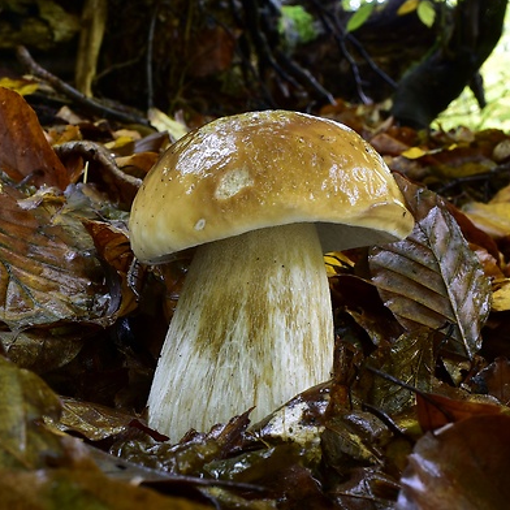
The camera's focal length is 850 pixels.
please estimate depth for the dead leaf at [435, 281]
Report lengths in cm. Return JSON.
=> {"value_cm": 34.4}
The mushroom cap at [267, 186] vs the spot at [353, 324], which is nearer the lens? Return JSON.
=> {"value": "mushroom cap at [267, 186]"}
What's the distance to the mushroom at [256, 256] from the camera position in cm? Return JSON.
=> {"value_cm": 28.5}
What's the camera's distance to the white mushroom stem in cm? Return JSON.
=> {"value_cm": 28.1}
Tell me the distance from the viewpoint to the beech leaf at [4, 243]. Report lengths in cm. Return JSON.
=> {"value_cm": 32.5}
